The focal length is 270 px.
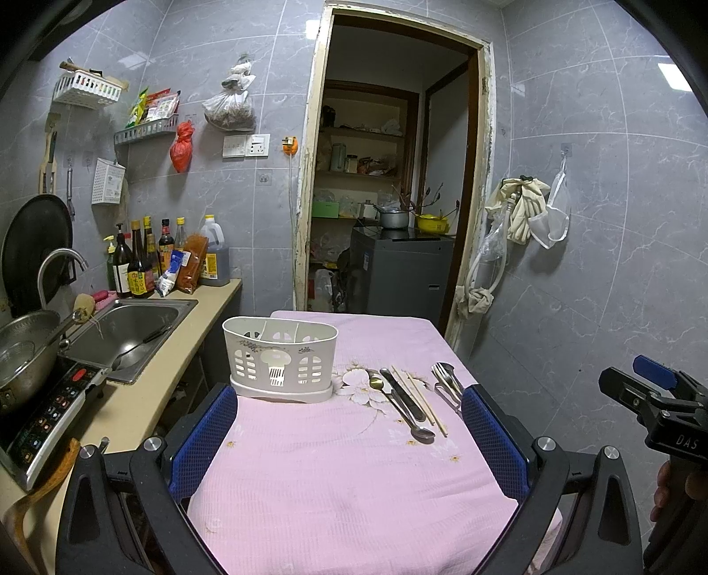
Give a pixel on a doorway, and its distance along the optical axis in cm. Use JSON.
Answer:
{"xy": [390, 199], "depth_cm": 218.0}

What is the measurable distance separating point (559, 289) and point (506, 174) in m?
0.553

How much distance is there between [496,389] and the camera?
1036 millimetres

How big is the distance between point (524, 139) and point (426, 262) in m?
0.863

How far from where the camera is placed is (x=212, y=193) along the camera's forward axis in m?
0.840

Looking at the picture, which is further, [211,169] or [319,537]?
[211,169]

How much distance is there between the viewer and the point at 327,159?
199.0 cm

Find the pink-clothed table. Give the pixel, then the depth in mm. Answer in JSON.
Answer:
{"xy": [345, 478], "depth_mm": 311}

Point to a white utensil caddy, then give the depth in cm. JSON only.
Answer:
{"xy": [280, 359], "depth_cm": 40.6}

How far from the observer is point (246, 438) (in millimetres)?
355

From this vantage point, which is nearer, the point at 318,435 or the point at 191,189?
the point at 318,435

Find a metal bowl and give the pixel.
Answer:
[22, 354]

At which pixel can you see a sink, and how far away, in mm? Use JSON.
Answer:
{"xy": [128, 327], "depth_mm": 687}

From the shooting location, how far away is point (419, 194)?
1987 millimetres

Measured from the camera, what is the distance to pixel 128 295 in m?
0.719

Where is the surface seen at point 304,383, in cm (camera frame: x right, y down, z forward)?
(-7.5, 12.5, 43.5)

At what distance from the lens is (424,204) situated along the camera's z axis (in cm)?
193.1

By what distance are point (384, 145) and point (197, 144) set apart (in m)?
1.731

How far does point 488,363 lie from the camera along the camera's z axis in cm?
111.2

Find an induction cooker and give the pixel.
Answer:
(49, 412)

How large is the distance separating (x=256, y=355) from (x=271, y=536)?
0.876 ft

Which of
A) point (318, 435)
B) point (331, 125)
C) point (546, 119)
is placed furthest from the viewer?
point (331, 125)

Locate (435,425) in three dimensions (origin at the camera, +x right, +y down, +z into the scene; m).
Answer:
(0.143, 0.197, 0.414)
